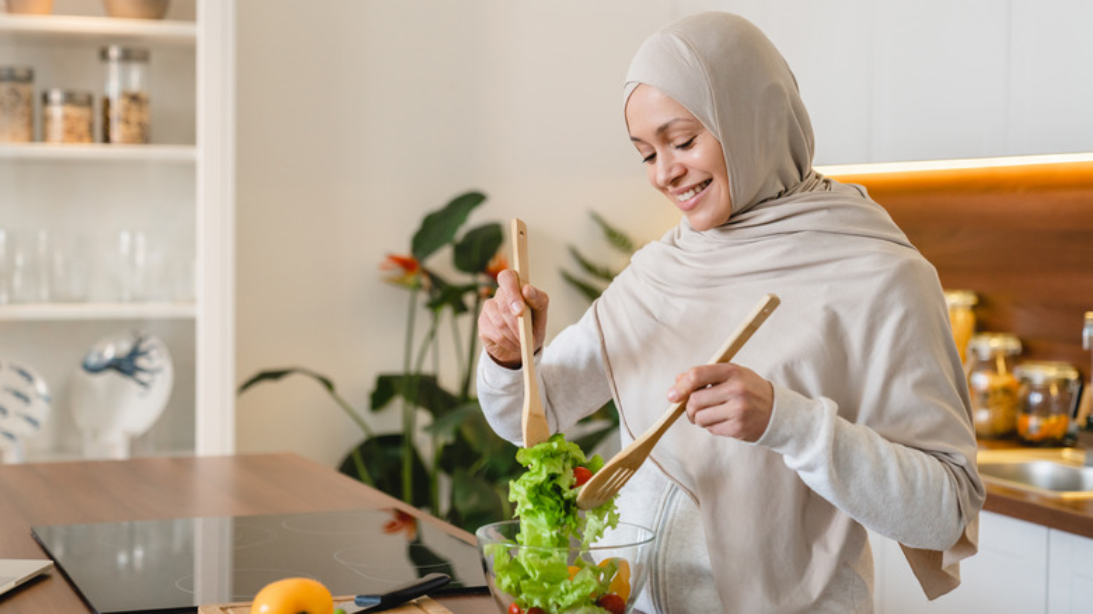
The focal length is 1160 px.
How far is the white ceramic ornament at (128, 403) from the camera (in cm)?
300.4
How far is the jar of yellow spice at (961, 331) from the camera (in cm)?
296.5
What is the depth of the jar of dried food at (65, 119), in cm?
290.7
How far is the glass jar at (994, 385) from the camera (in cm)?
285.7
